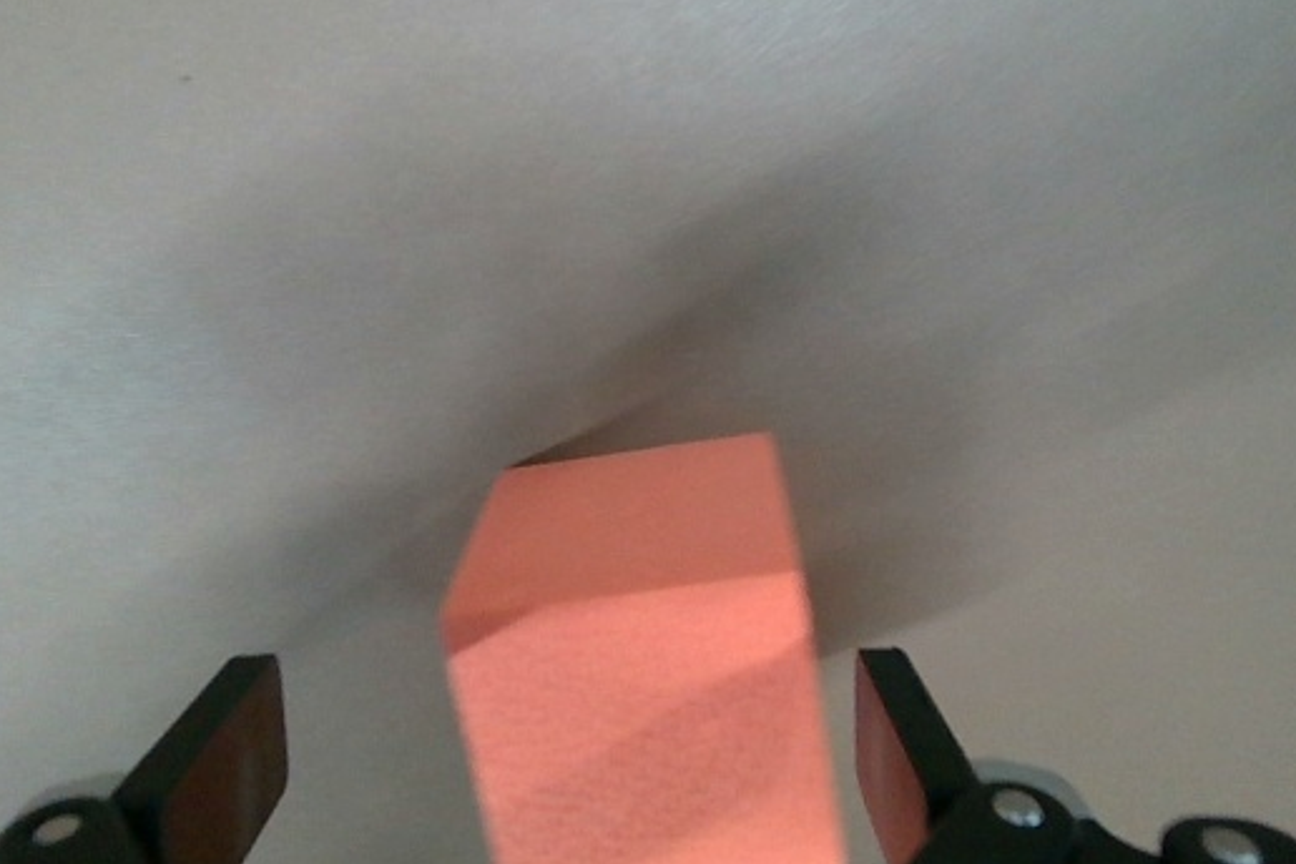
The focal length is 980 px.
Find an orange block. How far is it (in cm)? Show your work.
Location: (626, 631)
Opposite edges: (458, 702), (813, 650)
Size in the image = √((813 - 458)² + (702 - 650)²) = 359 px
True size ≈ 5.8 cm
Depth = focal length · true size / size in the image = 980 · 5.8 / 359 = 15.8 cm
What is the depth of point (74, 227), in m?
0.20
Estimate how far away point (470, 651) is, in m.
0.16
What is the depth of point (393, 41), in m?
0.19
